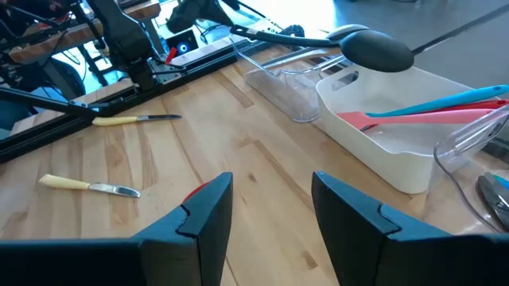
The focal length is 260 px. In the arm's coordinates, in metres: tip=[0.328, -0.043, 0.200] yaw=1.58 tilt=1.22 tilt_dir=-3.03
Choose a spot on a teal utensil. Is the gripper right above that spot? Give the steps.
Teal utensil: pixel (478, 94)
Going straight down, the gripper lands: below the picture
Gap right in the picture ≈ 0.226 m
Gap up in the picture ≈ 0.191 m
Picture right, in the arm's axes = (cos(yaw), sin(yaw)) = (cos(1.58), sin(1.58)) = (-0.009, 1.000)
Picture up, in the arm's axes = (-sin(yaw), cos(yaw)) = (-1.000, -0.009)
Move = gap right × picture right + gap up × picture up = 0.226 × (-0.009, 1.000) + 0.191 × (-1.000, -0.009) = (-0.193, 0.224) m
Target = tip + move = (0.328, -0.043) + (-0.193, 0.224) = (0.135, 0.181) m
Length of the move = √((-0.193)² + 0.224²) = 0.296 m
Lined up (within 0.02 m)? 0.296 ≥ 0.02, so no
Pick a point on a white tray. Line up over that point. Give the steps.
White tray: pixel (406, 88)
Going straight down, the gripper lands: below the picture
Gap right in the picture ≈ 0.187 m
Gap up in the picture ≈ 0.280 m
Picture right, in the arm's axes = (cos(yaw), sin(yaw)) = (cos(1.58), sin(1.58)) = (-0.009, 1.000)
Picture up, in the arm's axes = (-sin(yaw), cos(yaw)) = (-1.000, -0.009)
Move = gap right × picture right + gap up × picture up = 0.187 × (-0.009, 1.000) + 0.280 × (-1.000, -0.009) = (-0.282, 0.184) m
Target = tip + move = (0.328, -0.043) + (-0.282, 0.184) = (0.046, 0.141) m
Length of the move = √((-0.282)² + 0.184²) = 0.337 m
Lined up to begin with (within 0.02 m)? 0.337 ≥ 0.02, so no
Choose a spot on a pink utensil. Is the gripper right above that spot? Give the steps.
Pink utensil: pixel (455, 116)
Going straight down, the gripper lands: below the picture
Gap right in the picture ≈ 0.194 m
Gap up in the picture ≈ 0.173 m
Picture right, in the arm's axes = (cos(yaw), sin(yaw)) = (cos(1.58), sin(1.58)) = (-0.009, 1.000)
Picture up, in the arm's axes = (-sin(yaw), cos(yaw)) = (-1.000, -0.009)
Move = gap right × picture right + gap up × picture up = 0.194 × (-0.009, 1.000) + 0.173 × (-1.000, -0.009) = (-0.175, 0.192) m
Target = tip + move = (0.328, -0.043) + (-0.175, 0.192) = (0.153, 0.149) m
Length of the move = √((-0.175)² + 0.192²) = 0.260 m
Lined up (within 0.02 m)? 0.260 ≥ 0.02, so no
